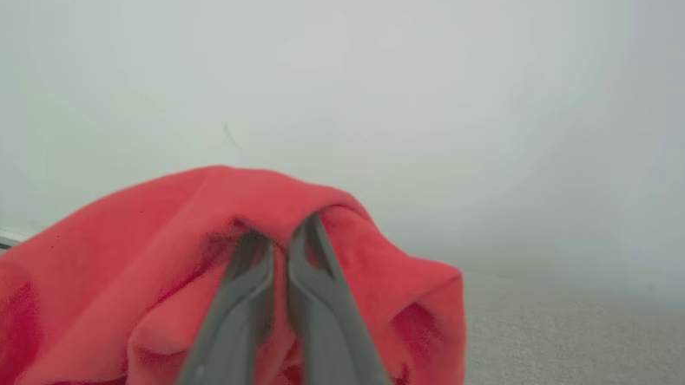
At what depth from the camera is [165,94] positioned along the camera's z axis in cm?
45.9

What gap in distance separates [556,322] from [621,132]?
188 mm

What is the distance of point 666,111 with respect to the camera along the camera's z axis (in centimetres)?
39.7

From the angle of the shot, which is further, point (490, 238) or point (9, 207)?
point (9, 207)

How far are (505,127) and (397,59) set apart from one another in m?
0.123

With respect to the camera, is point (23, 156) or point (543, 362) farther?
point (23, 156)

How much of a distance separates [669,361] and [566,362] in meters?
0.081

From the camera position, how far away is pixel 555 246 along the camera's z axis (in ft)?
1.658

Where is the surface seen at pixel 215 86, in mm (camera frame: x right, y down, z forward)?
(-139, -117, 444)

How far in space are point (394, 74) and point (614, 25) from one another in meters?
0.175

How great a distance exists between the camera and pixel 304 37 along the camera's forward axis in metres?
0.399

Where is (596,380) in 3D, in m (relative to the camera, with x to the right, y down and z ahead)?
(0.168, 0.126, 0.312)

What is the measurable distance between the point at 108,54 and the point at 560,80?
0.458 metres

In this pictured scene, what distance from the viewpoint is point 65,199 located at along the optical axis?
1.961 feet

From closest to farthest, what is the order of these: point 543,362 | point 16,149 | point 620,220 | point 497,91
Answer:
point 543,362 < point 497,91 < point 620,220 < point 16,149

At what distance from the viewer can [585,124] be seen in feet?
1.360

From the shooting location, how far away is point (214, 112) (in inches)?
18.28

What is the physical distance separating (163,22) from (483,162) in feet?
1.173

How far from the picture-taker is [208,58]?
0.425 meters

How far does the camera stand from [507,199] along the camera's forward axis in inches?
18.75

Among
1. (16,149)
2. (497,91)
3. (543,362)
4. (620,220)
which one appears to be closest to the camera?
(543,362)

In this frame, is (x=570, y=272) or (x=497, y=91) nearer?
(x=497, y=91)

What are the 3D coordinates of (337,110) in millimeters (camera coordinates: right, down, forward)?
(-7, -85, 441)
